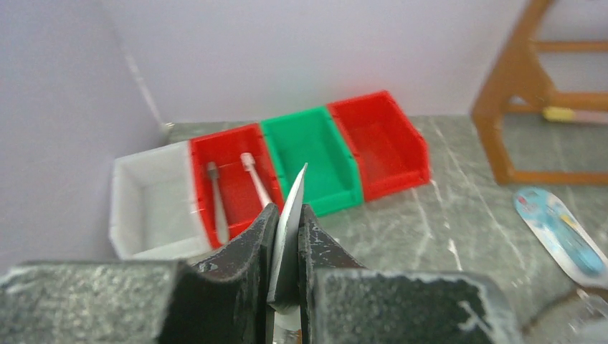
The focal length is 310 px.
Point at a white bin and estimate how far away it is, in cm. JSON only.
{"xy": [157, 229], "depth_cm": 50.2}
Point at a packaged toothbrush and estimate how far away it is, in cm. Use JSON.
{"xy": [553, 225], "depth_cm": 47.5}
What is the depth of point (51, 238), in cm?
36.6
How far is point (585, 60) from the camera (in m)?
0.503
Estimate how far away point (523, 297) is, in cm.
42.2
